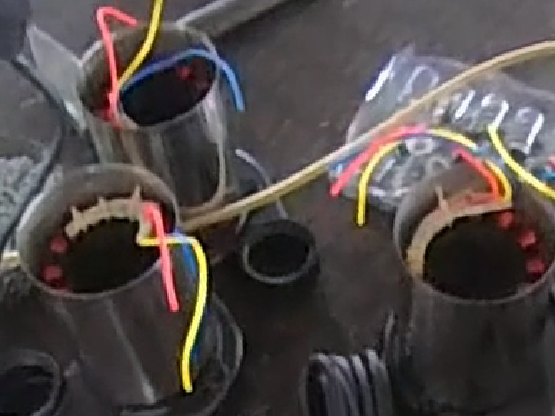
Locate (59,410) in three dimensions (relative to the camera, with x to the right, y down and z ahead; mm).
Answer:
(-141, 132, 707)

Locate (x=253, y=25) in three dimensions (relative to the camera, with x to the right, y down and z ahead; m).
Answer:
(-0.020, -0.158, 0.920)

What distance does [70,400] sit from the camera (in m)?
0.711

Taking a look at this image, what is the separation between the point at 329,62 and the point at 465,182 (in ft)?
0.999

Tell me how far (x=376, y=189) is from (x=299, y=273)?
9.8cm

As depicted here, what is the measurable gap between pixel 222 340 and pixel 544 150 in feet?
0.950

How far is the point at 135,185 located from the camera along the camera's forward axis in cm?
65.8

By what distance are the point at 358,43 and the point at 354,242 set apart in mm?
207

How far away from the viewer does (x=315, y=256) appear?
2.480 feet

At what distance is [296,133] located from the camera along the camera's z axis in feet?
2.860

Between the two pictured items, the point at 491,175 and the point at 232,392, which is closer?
the point at 491,175

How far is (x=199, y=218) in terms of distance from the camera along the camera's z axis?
75.0cm

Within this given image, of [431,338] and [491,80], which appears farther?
[491,80]

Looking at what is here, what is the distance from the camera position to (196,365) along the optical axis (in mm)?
709

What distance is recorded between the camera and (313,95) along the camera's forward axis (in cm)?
88.6

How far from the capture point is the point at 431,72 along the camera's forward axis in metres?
0.846

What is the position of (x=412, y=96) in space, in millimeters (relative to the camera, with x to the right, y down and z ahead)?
(107, -88, 837)

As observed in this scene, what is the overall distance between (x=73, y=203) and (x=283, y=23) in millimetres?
349

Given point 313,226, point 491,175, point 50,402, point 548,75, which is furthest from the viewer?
point 548,75

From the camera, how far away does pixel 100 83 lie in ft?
2.307

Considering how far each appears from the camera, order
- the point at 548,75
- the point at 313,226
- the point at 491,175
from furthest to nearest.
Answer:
the point at 548,75 → the point at 313,226 → the point at 491,175

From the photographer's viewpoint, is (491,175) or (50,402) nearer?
(491,175)

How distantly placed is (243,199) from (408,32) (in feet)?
0.810
